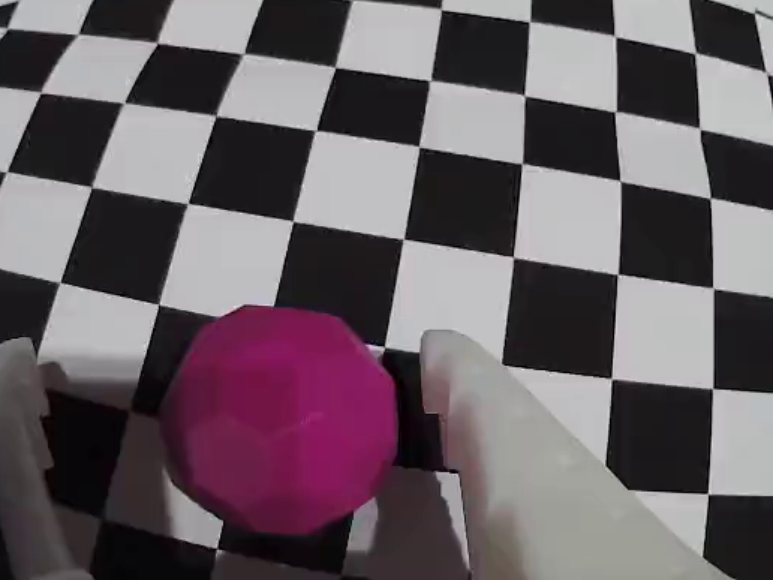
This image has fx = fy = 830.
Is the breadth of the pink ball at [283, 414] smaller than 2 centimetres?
no

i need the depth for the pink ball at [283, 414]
4.0 inches

